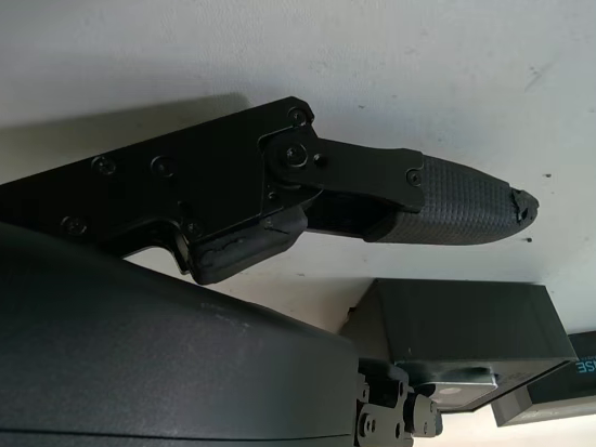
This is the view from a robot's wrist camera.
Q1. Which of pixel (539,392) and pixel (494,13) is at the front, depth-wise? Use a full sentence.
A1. Depth-wise, of pixel (539,392) and pixel (494,13), the nearer is pixel (494,13).

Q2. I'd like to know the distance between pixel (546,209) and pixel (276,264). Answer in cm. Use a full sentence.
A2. A string stretched from pixel (546,209) to pixel (276,264) would measure 9.7 cm.

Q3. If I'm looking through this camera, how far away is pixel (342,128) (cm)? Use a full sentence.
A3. Pixel (342,128) is at a depth of 10.5 cm.

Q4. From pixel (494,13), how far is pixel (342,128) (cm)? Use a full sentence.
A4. From pixel (494,13) to pixel (342,128) it is 4.0 cm.

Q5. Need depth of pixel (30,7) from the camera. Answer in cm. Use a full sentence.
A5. The range from the camera to pixel (30,7) is 7.9 cm.

